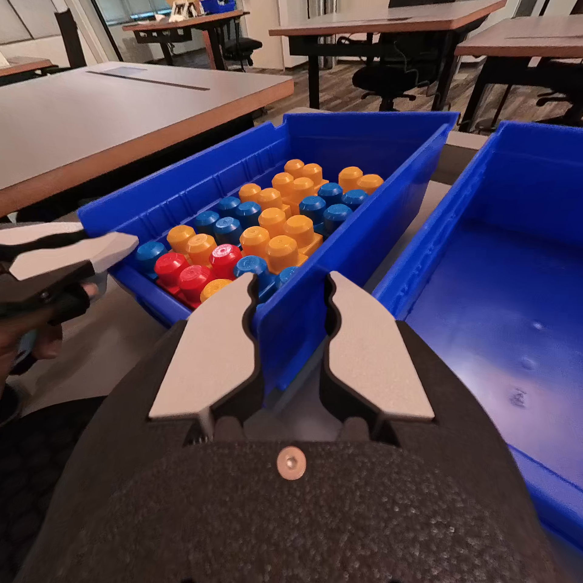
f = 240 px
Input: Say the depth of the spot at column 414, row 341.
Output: Roughly 8.3 cm from the viewpoint.
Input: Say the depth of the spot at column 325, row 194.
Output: Roughly 25.9 cm from the viewpoint.
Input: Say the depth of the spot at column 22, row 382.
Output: Roughly 22.6 cm from the viewpoint.
